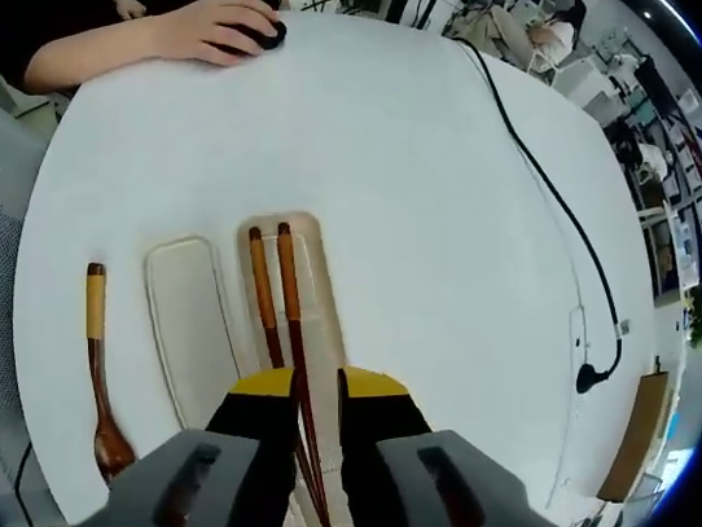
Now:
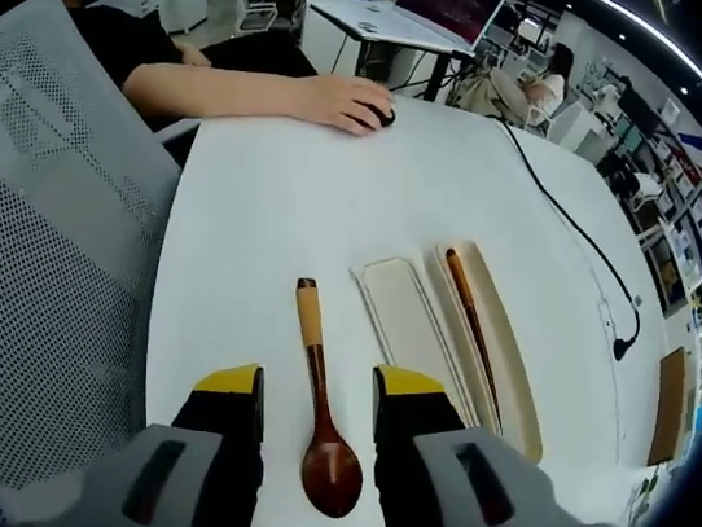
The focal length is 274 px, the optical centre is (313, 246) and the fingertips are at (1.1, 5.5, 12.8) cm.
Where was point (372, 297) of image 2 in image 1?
[155, 287]
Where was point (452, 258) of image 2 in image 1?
[284, 236]
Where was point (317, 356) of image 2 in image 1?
[97, 350]
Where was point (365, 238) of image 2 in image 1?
[168, 210]
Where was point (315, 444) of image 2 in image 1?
[97, 433]
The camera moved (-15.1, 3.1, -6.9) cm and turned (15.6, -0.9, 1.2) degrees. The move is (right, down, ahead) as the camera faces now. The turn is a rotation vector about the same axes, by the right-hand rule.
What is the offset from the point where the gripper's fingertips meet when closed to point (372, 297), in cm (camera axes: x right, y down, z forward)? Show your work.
Same point in image 1: (155, 287)
Lens distortion: too large to triangulate
Depth ≈ 21.7 cm
Right of the camera = (x − centre x) × depth / focal length = (372 − 313) × 21.7 / 274 = 4.7 cm
Down from the camera = (y − centre y) × depth / focal length = (297 − 246) × 21.7 / 274 = 4.0 cm
From the fingertips = (right, down, depth) − fingertips = (4.7, 4.0, 21.7) − (1.1, 5.5, 12.8) = (3.6, -1.5, 8.9) cm
Is that point where the fingertips would close? no
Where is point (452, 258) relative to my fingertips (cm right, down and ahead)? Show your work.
Same point in image 1: (284, 236)
Lens distortion: too large to triangulate
Depth ≈ 23.6 cm
Right of the camera ≈ 13.2 cm
Down from the camera ≈ 1.1 cm
From the fingertips = (right, down, depth) − fingertips = (13.2, 1.1, 23.6) − (1.1, 5.5, 12.8) = (12.1, -4.4, 10.8) cm
Is that point where the fingertips would close? no
